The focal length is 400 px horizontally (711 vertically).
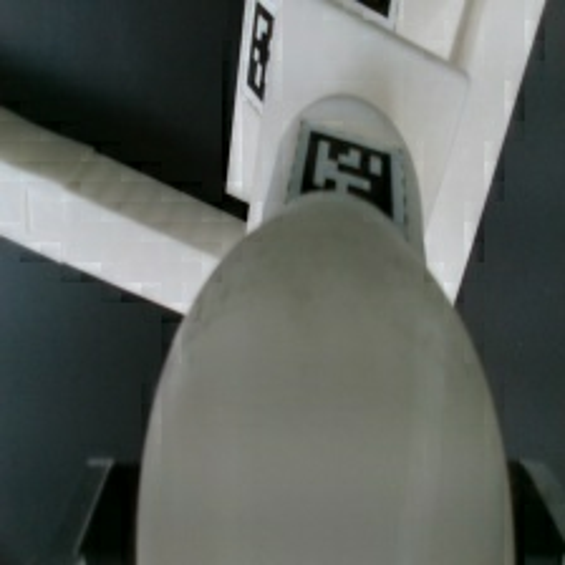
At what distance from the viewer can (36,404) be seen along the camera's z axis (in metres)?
0.237

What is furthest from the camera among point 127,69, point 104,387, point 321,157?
point 104,387

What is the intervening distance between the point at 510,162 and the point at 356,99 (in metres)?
0.111

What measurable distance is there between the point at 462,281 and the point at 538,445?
0.270 ft

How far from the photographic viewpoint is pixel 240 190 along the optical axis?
0.188 metres

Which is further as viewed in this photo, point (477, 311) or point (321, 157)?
point (477, 311)

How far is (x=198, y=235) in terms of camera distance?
0.175 meters

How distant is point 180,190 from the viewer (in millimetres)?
198

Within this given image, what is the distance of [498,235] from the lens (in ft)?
0.656

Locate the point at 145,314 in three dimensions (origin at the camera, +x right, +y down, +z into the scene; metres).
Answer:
(-0.077, 0.011, 0.218)

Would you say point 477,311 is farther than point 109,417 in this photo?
No

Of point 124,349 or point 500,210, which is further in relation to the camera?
point 124,349

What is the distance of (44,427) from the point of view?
24.1cm

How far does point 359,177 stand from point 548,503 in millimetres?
58

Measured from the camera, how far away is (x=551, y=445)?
0.766ft

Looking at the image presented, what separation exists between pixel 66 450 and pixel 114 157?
11.7 cm

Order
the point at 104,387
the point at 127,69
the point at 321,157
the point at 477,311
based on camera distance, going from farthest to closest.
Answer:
the point at 104,387 → the point at 477,311 → the point at 127,69 → the point at 321,157

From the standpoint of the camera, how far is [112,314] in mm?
219

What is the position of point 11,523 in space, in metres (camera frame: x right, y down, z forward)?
(-0.182, 0.091, 0.263)

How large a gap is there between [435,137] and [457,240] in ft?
0.180

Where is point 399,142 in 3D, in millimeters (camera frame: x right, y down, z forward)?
(33, -22, 115)

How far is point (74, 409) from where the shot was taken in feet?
0.777

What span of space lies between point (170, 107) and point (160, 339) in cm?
7.5
